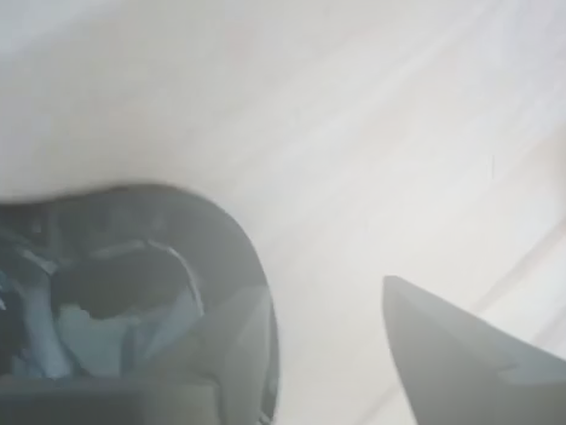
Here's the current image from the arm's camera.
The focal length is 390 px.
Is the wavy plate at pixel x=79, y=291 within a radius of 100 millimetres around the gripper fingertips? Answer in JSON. {"result": true}
